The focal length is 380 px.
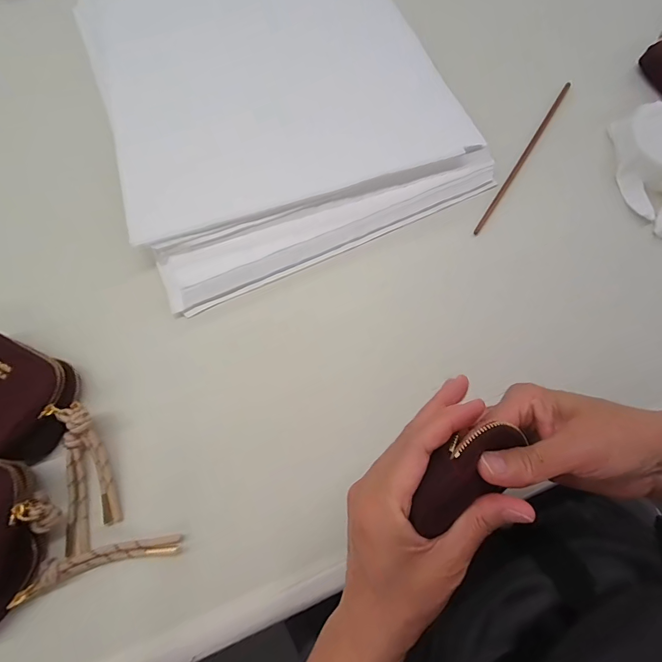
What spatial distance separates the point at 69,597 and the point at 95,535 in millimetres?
43

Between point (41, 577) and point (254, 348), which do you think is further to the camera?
point (254, 348)

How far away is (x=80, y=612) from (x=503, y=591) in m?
0.33

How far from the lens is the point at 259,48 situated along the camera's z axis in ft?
1.67

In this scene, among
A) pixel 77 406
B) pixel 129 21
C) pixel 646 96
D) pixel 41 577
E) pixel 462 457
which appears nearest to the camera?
pixel 462 457

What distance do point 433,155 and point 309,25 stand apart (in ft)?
0.89

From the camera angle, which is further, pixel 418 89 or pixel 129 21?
pixel 129 21

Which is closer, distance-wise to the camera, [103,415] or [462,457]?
[462,457]

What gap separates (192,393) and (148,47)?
1.513 feet

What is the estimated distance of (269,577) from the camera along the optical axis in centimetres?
39.3

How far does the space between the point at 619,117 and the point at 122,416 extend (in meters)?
0.62

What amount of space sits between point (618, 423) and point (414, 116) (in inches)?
15.62

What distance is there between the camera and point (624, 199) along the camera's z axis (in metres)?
0.38

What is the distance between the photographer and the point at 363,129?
0.47m

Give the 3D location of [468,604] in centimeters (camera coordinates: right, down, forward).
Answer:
(10.9, 21.2, 28.8)

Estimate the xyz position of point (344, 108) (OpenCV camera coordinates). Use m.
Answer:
(0.021, -0.279, 0.471)

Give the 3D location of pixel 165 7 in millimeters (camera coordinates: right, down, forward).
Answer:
(-220, -445, 543)

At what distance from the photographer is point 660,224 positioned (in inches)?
14.26

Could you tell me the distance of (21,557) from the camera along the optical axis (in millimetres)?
316

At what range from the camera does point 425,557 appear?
0.669 feet

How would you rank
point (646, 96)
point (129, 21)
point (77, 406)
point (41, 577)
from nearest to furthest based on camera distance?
point (41, 577) < point (77, 406) < point (646, 96) < point (129, 21)

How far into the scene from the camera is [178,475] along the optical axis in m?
0.39

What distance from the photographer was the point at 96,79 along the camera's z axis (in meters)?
0.51
